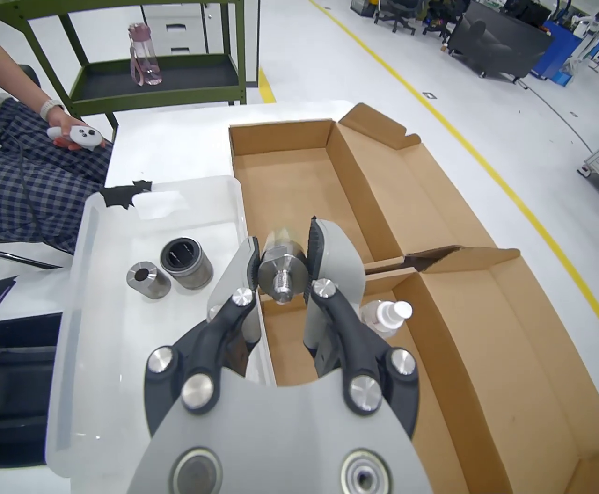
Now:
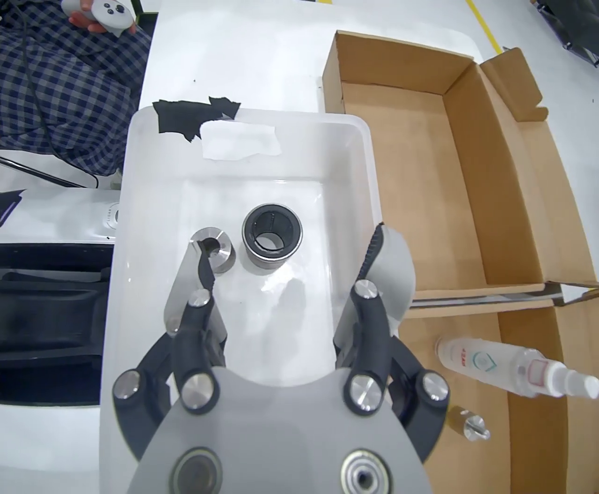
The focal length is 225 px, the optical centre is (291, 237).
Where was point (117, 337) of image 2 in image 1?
[69, 326]
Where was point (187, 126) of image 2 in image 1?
[124, 200]
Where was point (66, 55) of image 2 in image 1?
[52, 167]
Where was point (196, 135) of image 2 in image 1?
[130, 204]
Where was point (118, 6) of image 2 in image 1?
[90, 131]
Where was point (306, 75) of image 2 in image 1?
[223, 155]
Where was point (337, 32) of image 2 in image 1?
[230, 126]
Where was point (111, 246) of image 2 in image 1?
hidden
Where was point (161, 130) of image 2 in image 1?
[107, 205]
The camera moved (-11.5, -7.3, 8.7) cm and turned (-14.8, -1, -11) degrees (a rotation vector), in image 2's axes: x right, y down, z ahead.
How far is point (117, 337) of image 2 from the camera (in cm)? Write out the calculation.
In image 1: (69, 326)
Lens distortion: too large to triangulate
Depth ≈ 13.3 cm
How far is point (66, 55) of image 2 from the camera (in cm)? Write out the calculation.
In image 1: (52, 167)
Lens distortion: too large to triangulate
Depth ≈ 35.8 cm
